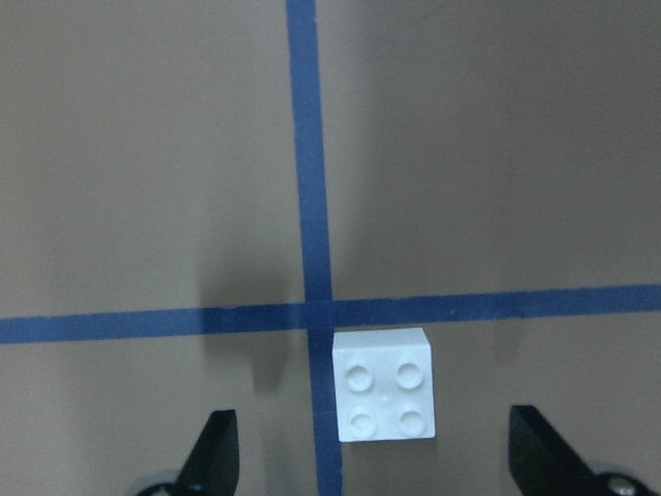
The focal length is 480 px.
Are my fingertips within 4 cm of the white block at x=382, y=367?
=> yes
